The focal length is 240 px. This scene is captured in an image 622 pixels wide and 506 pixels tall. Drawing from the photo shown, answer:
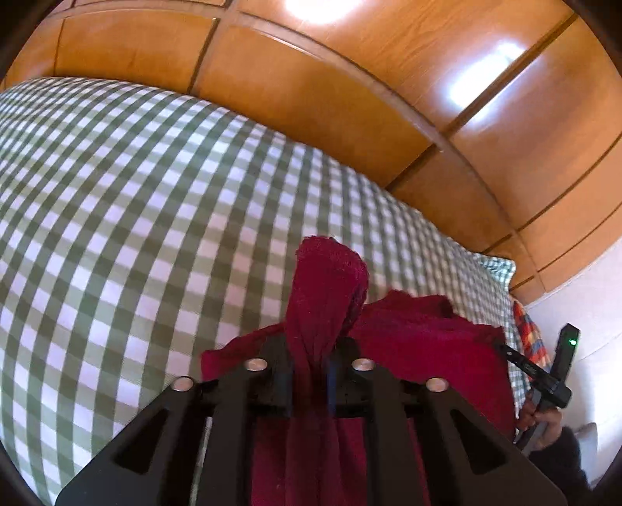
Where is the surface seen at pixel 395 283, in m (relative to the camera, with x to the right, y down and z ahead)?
(0.101, 0.027, 0.274)

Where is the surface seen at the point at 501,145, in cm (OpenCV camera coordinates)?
(35.9, -21.7, 30.3)

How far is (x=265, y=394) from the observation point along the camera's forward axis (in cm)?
7.0

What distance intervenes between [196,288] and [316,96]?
0.32 meters

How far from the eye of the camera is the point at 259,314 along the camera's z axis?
16.9 cm

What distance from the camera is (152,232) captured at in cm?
15.1

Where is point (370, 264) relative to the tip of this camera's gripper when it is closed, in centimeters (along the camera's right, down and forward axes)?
(6.8, -3.1, 13.5)

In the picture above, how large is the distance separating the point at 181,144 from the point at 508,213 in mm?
645

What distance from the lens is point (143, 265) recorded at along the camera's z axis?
137 mm

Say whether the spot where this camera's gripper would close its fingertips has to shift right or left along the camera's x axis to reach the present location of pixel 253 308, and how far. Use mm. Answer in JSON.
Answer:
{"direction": "left", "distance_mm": 42}

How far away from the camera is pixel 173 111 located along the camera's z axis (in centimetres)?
21.3

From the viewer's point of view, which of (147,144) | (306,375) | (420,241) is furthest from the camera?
(420,241)

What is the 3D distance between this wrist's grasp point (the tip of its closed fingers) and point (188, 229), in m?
0.12

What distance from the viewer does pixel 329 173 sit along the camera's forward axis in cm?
30.8

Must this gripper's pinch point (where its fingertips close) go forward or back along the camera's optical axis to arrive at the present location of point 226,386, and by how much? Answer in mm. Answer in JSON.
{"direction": "back", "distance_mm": 64}

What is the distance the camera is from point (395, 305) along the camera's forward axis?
9.46 inches

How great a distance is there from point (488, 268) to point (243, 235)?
66.9cm

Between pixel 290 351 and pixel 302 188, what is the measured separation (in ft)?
0.68

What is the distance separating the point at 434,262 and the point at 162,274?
1.267ft

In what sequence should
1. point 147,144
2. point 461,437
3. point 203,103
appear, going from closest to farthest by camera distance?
point 461,437 → point 147,144 → point 203,103

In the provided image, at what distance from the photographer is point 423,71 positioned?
246 millimetres

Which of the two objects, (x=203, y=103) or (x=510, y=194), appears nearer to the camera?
(x=203, y=103)

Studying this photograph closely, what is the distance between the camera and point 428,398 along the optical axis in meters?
0.06

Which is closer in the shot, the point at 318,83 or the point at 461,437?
the point at 461,437

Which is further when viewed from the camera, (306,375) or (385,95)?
(385,95)

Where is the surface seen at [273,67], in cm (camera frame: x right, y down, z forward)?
(-5.5, -28.4, 26.2)

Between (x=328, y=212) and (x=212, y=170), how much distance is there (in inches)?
5.37
